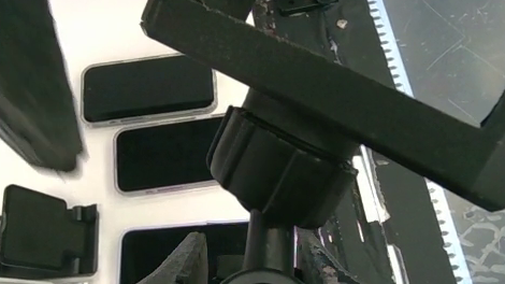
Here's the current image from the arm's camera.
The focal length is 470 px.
the phone seen at (160, 86) measured length (inches)	5.8
the phone seen at (160, 86) camera range (inches)	20.0
